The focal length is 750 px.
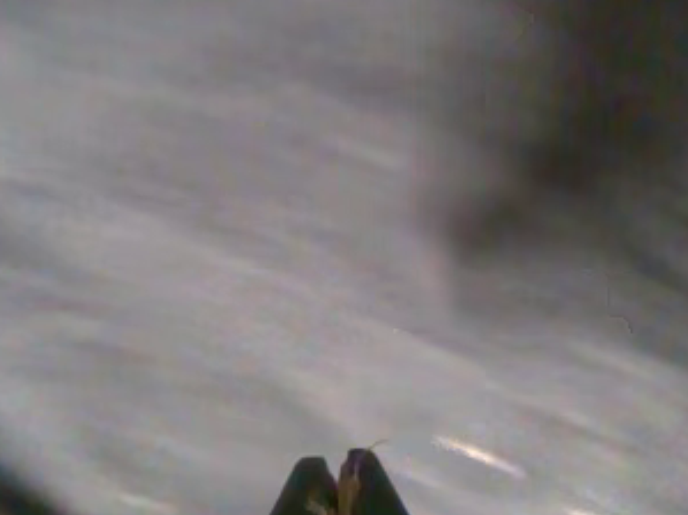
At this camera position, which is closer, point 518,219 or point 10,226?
point 518,219

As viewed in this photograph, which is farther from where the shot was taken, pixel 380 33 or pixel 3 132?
pixel 3 132

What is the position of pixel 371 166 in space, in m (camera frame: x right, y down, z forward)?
(0.004, -0.015, 0.121)

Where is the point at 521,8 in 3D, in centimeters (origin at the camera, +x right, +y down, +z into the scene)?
(2.5, -3.6, 10.6)

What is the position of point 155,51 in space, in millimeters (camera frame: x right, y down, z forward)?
(-31, -34, 120)

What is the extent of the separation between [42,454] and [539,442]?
10.8cm

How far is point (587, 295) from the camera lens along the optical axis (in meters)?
0.123

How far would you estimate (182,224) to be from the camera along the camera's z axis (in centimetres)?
13.3

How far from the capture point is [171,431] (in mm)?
156

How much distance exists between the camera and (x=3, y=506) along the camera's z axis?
179mm

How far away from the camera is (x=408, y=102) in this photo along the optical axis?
0.378ft

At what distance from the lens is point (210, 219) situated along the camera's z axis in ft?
0.432

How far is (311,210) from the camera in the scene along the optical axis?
127mm

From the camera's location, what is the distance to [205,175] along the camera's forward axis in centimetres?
12.8

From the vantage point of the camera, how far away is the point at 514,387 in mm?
133

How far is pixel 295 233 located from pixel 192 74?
3.2cm

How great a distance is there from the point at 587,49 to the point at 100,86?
0.078 m

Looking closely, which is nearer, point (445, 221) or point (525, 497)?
point (445, 221)

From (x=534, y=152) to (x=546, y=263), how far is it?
0.062ft
